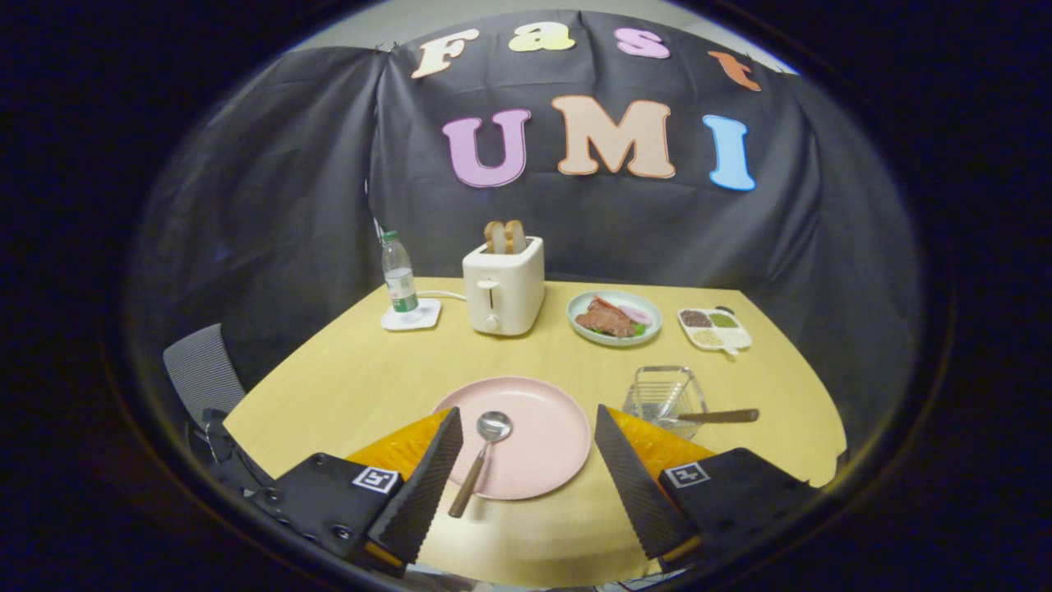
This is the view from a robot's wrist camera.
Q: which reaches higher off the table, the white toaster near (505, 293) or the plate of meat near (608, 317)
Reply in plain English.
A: Of the white toaster near (505, 293) and the plate of meat near (608, 317), the white toaster is taller.
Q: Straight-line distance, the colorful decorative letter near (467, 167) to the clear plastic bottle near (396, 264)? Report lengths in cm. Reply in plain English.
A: Going straight from the colorful decorative letter near (467, 167) to the clear plastic bottle near (396, 264) covers 48.9 centimeters.
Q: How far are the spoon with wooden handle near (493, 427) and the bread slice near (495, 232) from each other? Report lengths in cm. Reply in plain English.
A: The Euclidean distance from the spoon with wooden handle near (493, 427) to the bread slice near (495, 232) measures 43.1 centimeters.
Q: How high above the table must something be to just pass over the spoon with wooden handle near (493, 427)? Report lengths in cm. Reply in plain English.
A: The top of the spoon with wooden handle near (493, 427) is 5.3 centimeters above the table.
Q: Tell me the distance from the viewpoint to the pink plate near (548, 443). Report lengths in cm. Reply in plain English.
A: The pink plate near (548, 443) sits 30.2 centimeters from the camera.
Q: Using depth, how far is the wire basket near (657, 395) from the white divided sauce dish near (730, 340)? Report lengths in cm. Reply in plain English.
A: The 3D distance between the wire basket near (657, 395) and the white divided sauce dish near (730, 340) comes to 28.1 centimeters.
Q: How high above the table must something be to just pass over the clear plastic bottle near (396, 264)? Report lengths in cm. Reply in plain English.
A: The top of the clear plastic bottle near (396, 264) is 23.1 centimeters above the table.
